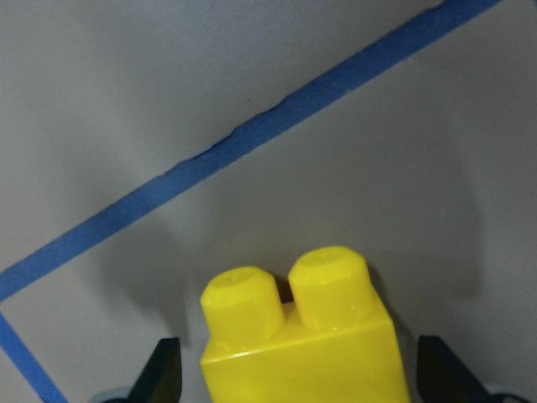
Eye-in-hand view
How much lateral travel brings the tool tip in line with the yellow block in m? Reply in plain English.
The lateral shift required before the jaws line up with the yellow block is 0.004 m to the right.
